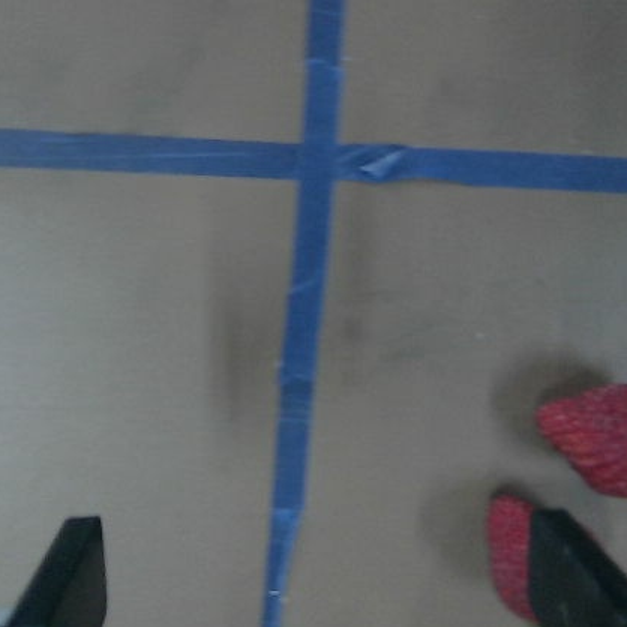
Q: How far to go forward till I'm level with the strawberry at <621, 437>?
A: That'd be 2.5 centimeters.
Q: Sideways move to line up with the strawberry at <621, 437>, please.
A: About 8.3 centimeters to the right.
